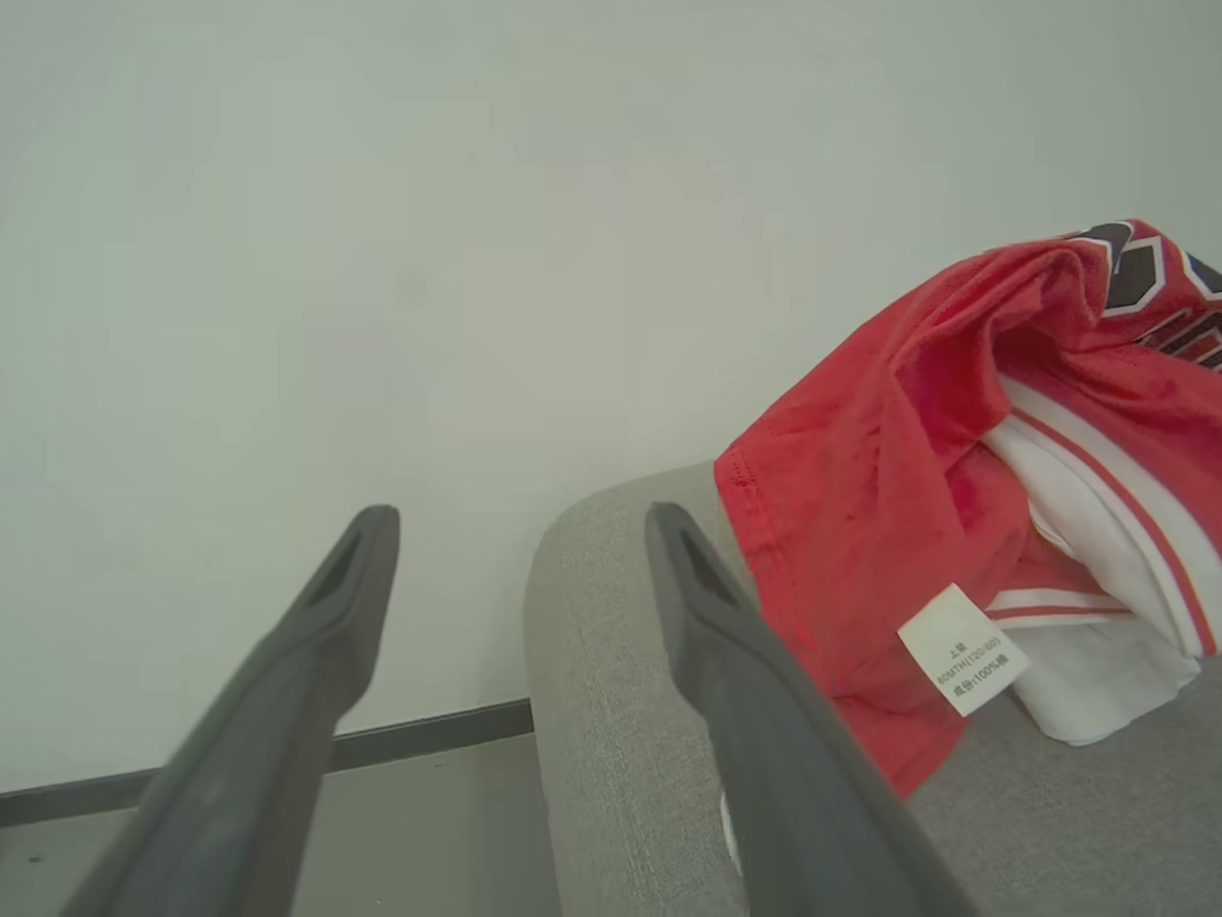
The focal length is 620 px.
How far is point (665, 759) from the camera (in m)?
0.28
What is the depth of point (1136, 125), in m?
0.49
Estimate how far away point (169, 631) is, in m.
0.62
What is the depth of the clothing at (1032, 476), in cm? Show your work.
Real size ≈ 18.8 cm
Opposite edges: (940, 274), (1142, 714)
Size in pixels = √((1142 − 940)² + (714 − 274)²) = 484 px
Distance = focal length × real size ÷ size in pixels = 620 × 18.8 ÷ 484 = 24.1 cm
